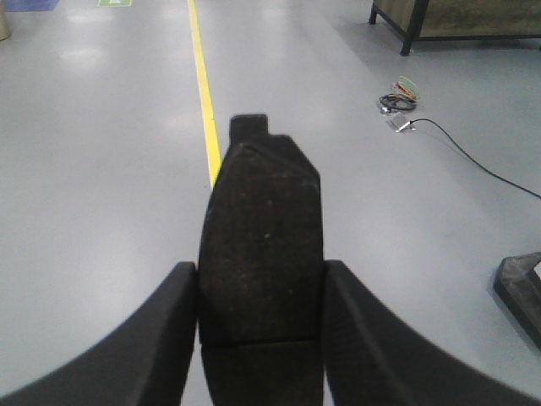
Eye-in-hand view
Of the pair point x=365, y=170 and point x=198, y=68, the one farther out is point x=198, y=68.
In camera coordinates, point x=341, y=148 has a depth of 1.93 meters.
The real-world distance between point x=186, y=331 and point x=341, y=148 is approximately 1.88 meters.
